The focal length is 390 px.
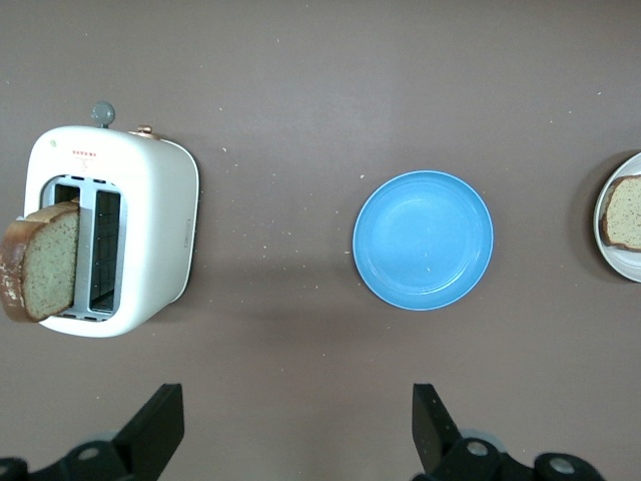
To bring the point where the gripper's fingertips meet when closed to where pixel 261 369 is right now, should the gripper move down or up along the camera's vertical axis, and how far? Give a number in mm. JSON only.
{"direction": "down", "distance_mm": 128}

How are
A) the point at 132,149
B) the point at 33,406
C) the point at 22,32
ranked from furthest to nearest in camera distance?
the point at 33,406, the point at 22,32, the point at 132,149

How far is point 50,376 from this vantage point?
58.9 centimetres

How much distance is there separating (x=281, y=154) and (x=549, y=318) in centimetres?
47.2

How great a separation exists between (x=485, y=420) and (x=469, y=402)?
0.137 feet

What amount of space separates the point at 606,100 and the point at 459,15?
0.794 feet

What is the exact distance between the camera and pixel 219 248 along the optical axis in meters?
0.564

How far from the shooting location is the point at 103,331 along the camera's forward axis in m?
0.411

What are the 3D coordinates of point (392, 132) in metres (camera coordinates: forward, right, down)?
(0.545, 0.096, -0.158)

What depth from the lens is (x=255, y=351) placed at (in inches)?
23.20

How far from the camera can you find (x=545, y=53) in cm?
53.3

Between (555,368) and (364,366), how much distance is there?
0.301 metres

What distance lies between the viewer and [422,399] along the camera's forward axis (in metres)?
0.137

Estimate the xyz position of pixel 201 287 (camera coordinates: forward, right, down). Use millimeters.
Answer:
(572, -180, 62)

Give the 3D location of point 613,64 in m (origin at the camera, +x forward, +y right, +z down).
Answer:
(0.537, 0.404, -0.251)

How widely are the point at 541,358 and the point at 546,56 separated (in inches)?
17.47

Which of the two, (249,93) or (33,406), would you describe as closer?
(249,93)

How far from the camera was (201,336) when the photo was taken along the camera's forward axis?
0.584 meters

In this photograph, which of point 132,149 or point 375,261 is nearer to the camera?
point 132,149

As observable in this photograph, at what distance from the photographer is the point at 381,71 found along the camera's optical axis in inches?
20.96

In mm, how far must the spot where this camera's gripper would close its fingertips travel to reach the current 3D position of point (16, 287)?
302

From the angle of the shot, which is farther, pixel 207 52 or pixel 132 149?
pixel 207 52

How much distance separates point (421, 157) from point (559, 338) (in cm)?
35.3

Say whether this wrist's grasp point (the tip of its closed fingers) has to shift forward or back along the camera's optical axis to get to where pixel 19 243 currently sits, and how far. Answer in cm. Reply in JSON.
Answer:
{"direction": "forward", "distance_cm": 16.2}

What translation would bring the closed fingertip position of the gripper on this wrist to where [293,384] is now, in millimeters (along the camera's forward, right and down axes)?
(434, -36, 153)

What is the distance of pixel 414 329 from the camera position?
58.9 cm

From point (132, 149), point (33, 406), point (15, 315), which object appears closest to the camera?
point (15, 315)
